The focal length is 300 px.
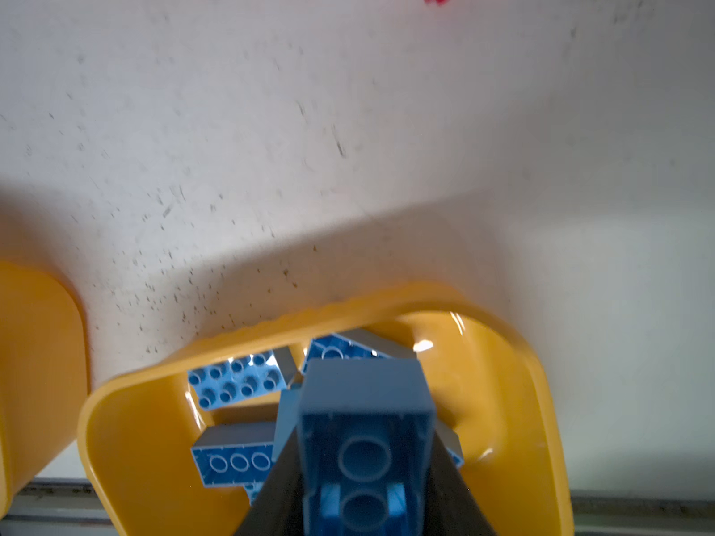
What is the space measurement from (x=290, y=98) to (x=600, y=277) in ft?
0.67

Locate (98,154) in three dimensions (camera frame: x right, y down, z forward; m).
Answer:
(-0.168, -0.069, 0.198)

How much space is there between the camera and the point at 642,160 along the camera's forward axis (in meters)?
0.15

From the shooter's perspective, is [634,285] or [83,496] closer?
[634,285]

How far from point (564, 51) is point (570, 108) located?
2.6cm

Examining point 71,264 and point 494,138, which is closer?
point 494,138

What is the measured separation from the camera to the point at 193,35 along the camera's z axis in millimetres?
173

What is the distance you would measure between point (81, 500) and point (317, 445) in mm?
366

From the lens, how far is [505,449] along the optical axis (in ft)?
0.64

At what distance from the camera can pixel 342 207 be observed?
7.23 inches

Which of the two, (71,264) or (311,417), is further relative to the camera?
(71,264)

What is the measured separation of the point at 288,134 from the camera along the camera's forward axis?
0.585ft

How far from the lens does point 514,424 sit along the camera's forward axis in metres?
0.17

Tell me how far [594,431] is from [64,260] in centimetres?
38.0

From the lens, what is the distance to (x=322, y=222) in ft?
0.61

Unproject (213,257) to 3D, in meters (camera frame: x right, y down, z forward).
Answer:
(-0.096, -0.007, 0.204)

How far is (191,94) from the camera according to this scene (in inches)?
7.12

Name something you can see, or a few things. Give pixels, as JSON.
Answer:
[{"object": "blue lego", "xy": [365, 431]}]
